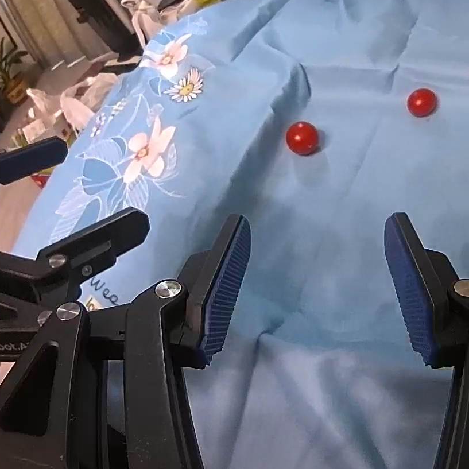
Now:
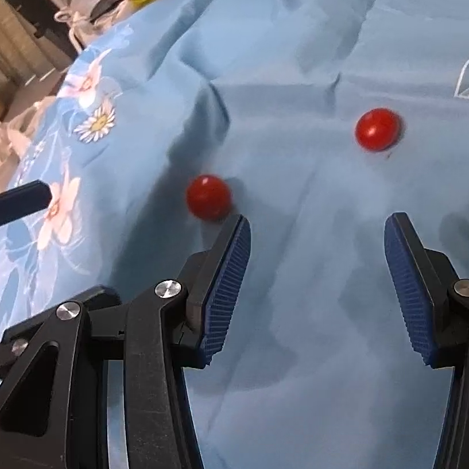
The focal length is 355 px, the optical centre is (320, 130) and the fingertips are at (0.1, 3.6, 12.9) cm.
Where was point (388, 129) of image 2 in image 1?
[429, 102]
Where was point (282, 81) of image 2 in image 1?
[356, 66]
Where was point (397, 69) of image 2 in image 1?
[435, 65]
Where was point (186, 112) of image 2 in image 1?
[281, 81]
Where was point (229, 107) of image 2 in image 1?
[312, 82]
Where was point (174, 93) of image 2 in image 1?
[263, 70]
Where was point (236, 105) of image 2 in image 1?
[317, 81]
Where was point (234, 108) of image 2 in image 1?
[315, 83]
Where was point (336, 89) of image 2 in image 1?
[394, 74]
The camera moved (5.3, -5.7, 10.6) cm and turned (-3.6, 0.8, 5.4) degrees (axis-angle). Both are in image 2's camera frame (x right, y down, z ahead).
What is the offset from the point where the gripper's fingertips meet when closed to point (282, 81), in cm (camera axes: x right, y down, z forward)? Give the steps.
Same point in image 1: (356, 66)
Lens distortion: small
With the camera's turn undone = (356, 66) rotated by (3.6, -0.8, -5.4) degrees = (344, 40)
Shift in x = 344 − 282 = 62 px
Pixels from centre = 344 − 320 = 24 px
Depth = (focal length × move right − pixels from centre × move ahead) ÷ shift = (355 × 5.3 − 24 × 10.6) ÷ 62 = (1881.5 − 254.4) ÷ 62 = 1627.1 ÷ 62 = 26.2 cm
Right of the camera = (x − centre x) × depth ÷ focal length = (282 − 320) × 26.2 ÷ 355 = -2.8 cm
Down from the camera = (y − centre y) × depth ÷ focal length = (81 − 130) × 26.2 ÷ 355 = -3.6 cm
From the fingertips = (right, down, depth) − fingertips = (-2.8, -3.6, 26.2) − (0.1, 3.6, 12.9) = (-2.9, -7.2, 13.3) cm
Would closing now pinch that exact spot? no
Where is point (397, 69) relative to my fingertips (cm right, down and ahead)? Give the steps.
Same point in image 1: (435, 65)
Lens distortion: too large to triangulate
Estimated depth ≈ 23.7 cm
Right of the camera ≈ 5.3 cm
Down from the camera ≈ -4.2 cm
From the fingertips = (right, down, depth) − fingertips = (5.3, -4.2, 23.7) − (0.1, 3.6, 12.9) = (5.2, -7.8, 10.8) cm
Would closing now pinch that exact spot? no
